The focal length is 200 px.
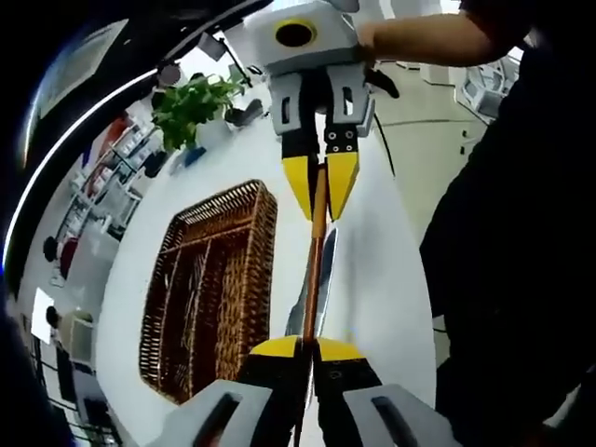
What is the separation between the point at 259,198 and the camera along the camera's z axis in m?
0.27

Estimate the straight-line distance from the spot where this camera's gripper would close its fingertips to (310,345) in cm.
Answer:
2.5

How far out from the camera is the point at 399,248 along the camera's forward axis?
218mm

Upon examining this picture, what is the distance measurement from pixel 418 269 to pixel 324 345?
0.16 m

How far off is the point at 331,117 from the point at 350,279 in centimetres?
17.0

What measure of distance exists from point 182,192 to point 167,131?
0.851 ft

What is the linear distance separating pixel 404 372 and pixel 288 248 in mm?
215

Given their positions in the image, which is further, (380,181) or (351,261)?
(380,181)

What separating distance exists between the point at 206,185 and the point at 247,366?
0.54 meters

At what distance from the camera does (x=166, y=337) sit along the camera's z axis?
0.22 metres

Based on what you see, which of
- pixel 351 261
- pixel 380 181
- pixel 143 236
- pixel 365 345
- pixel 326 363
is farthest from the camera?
pixel 143 236

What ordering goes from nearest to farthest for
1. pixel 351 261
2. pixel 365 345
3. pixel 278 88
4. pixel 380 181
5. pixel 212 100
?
pixel 278 88 < pixel 365 345 < pixel 351 261 < pixel 380 181 < pixel 212 100

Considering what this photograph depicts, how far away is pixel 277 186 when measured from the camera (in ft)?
1.16

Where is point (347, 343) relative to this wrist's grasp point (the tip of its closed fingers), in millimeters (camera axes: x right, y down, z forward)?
(44, 58, 61)

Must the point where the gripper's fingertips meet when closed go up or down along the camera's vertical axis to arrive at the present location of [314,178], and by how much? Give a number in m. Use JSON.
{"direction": "up", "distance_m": 0.096}

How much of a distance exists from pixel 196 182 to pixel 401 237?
591mm

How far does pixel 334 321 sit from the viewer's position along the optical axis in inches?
7.95

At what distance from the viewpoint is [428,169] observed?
3.645 ft

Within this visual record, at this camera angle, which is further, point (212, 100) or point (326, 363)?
point (212, 100)

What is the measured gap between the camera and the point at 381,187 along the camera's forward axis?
0.27m

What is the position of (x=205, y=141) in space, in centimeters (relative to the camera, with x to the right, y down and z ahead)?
(-40.2, -38.8, 61.6)

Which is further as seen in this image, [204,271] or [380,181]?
[380,181]

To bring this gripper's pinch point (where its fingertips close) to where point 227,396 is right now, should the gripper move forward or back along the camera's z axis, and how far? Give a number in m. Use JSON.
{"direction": "back", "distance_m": 0.077}

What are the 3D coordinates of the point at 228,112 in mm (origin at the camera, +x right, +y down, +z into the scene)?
(-318, -511, 610)

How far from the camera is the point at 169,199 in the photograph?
0.58 metres

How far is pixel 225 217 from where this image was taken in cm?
35.1

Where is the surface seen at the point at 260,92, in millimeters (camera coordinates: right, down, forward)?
(-316, -966, 985)
